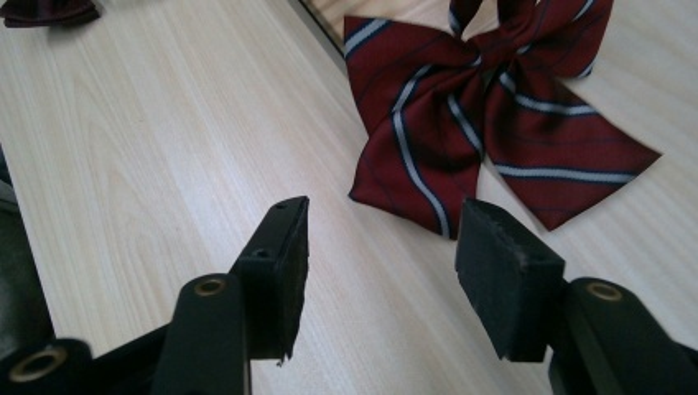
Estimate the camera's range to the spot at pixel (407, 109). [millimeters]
166 millimeters
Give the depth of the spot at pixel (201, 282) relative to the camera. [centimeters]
6.8 centimeters
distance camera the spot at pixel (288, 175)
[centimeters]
20.8 centimeters
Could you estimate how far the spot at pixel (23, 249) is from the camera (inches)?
11.5 inches
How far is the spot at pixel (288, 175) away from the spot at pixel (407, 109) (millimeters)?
80 millimeters
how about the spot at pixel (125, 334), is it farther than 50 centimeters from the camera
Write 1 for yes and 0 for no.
0
